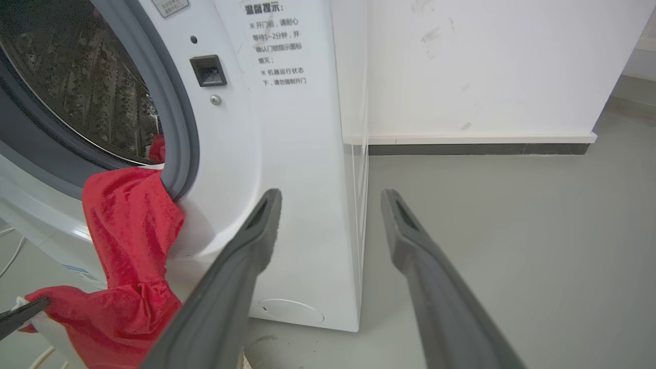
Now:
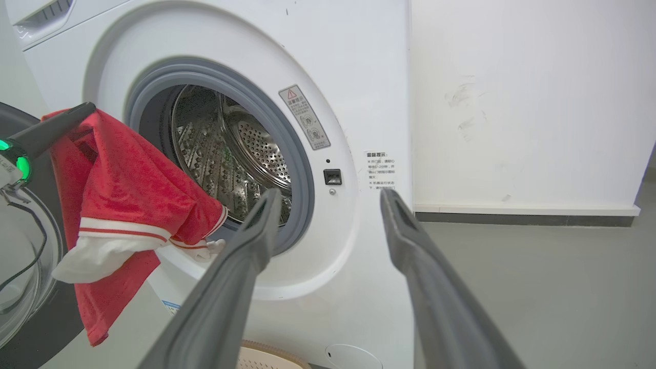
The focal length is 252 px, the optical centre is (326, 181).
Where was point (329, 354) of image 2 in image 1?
[264, 308]
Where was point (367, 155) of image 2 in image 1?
[246, 10]
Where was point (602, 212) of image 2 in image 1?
[560, 140]
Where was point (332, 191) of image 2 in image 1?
[215, 99]
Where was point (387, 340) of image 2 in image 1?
[326, 292]
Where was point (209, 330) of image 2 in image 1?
on the gripper
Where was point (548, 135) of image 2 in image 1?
[518, 50]
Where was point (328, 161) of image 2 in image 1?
[194, 40]
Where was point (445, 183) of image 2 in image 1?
[402, 110]
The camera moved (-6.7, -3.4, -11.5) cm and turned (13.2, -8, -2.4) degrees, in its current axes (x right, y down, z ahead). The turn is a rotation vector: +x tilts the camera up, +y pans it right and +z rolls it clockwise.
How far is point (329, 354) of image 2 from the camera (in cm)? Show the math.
In image 1: (264, 308)
Lens distortion: small
With the camera's turn undone = (264, 308) rotated by (-13.2, 8, 2.4) degrees = (286, 384)
Shift in x = 286 - 329 = -43 px
Pixels from centre = 286 - 326 = -40 px
Depth = (focal length * move right - pixels from centre * move ahead) / shift = (252 * (-6.7) - (-40) * (-11.5)) / (-43) = (-1688.4 - 460) / (-43) = -2148.4 / (-43) = 50.0 cm
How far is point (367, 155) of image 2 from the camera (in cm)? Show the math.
In image 1: (246, 10)
Lens distortion: small
With the camera's turn undone = (246, 10) rotated by (-13.2, 8, 2.4) degrees = (295, 86)
Shift in x = 295 - 367 = -72 px
Pixels from centre = 295 - 326 = -31 px
Depth = (focal length * move right - pixels from centre * move ahead) / shift = (252 * (-6.7) - (-31) * (-11.5)) / (-72) = (-1688.4 - 356.5) / (-72) = -2044.9 / (-72) = 28.4 cm
